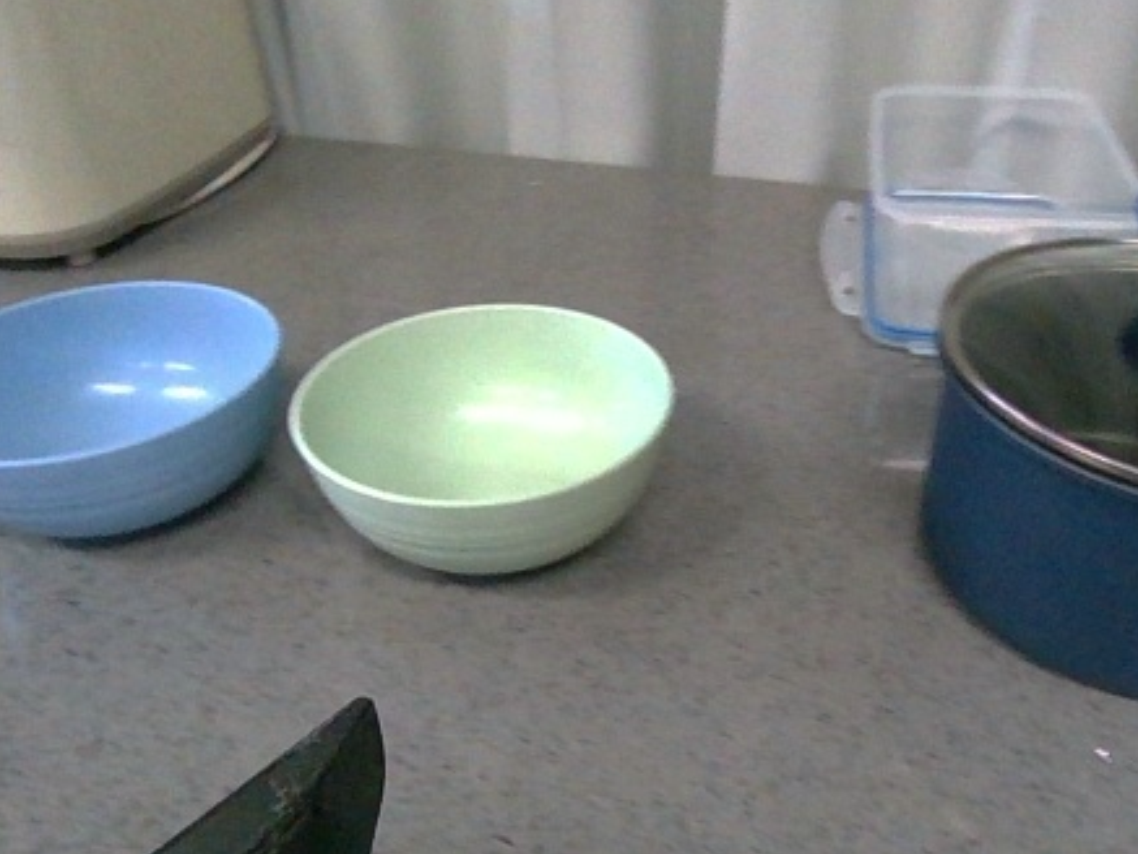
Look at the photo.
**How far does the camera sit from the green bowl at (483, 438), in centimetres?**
around 42.8 centimetres

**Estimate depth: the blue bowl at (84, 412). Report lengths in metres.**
around 0.425 metres

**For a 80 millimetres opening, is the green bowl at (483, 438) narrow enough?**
no

